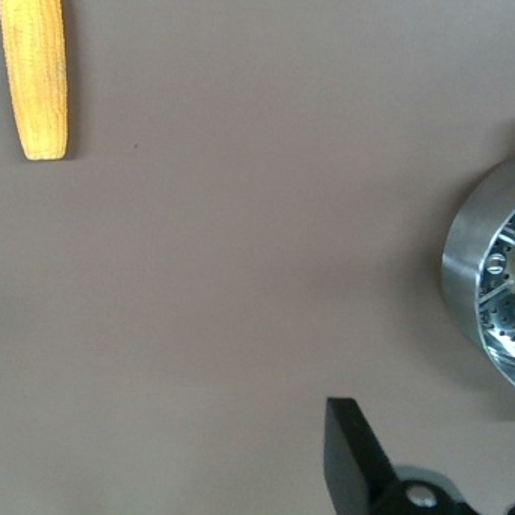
Robot, how far forward along the gripper's pointing direction is the corn from your fingertips? Roughly is fine. Answer: 343 mm
Determine the lateral and vertical displacement of the end effector required to align it with the corn in the gripper frame. Roughly is fine. Answer: 124 mm left; 168 mm up
